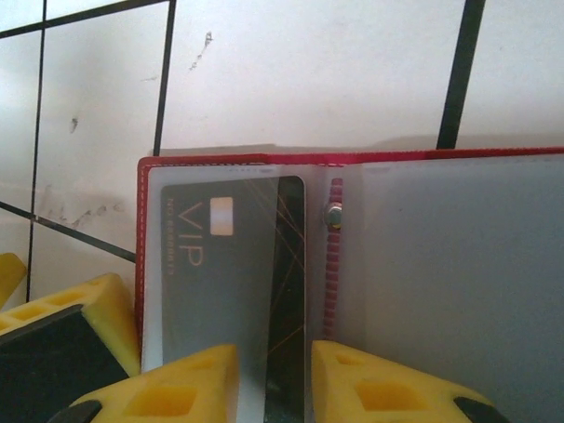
Tell me whether the open red card holder seen at (452, 270) is left or right of the end effector.
Answer: right
How much up or down, in tool terms, separates the jaws' aim from the open red card holder seen at (452, 270)? (in mm) Leave out the unit. Positive means down.
Answer: -30
